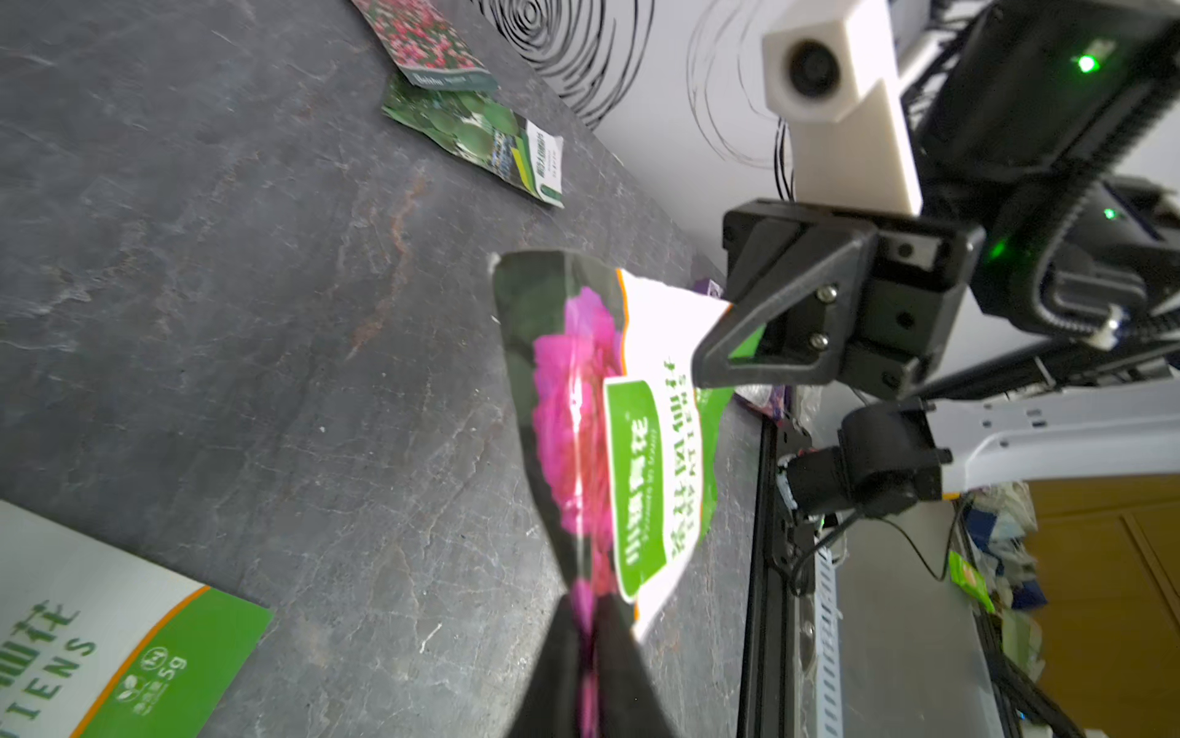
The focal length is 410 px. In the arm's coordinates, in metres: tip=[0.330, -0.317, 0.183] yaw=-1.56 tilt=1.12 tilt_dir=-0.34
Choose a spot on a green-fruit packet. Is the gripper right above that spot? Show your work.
Green-fruit packet: pixel (469, 124)
Where the gripper would land: (394, 623)
Offset right in the picture ~ -0.022 m (measured in the arm's xy plane; from this camera angle, the point appears right of the landing spot)
Offset up in the picture ~ 0.394 m
Picture right, in the arm's axes = (cos(yaw), sin(yaw)) = (cos(-1.56), sin(-1.56)) = (0.011, -1.000)
Picture up, in the arm's axes = (-sin(yaw), cos(yaw)) = (1.000, 0.011)
Move = offset right * picture right + offset up * picture up = -0.022 * (0.011, -1.000) + 0.394 * (1.000, 0.011) = (0.394, 0.026) m
Target = tip + move = (0.330, -0.317) + (0.394, 0.026) = (0.724, -0.291) m
Distance to move = sqrt(0.394**2 + 0.026**2) = 0.395 m
Lined up (within 0.02 m)? 0.395 >= 0.02, so no
